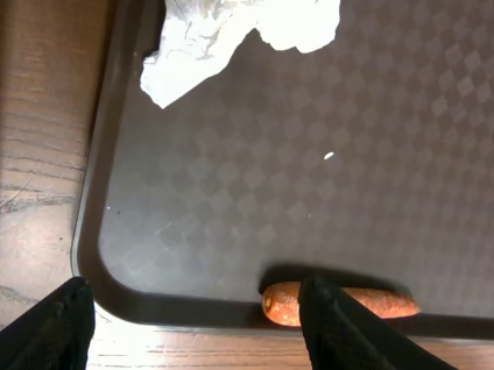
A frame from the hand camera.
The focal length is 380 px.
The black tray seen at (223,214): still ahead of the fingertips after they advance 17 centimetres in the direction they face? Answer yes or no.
No
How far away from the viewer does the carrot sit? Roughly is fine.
26 centimetres
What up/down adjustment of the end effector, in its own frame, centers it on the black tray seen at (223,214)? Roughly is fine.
Down: 6 centimetres
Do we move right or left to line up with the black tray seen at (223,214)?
Right
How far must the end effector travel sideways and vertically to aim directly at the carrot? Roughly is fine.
Right: 14 centimetres, down: 13 centimetres
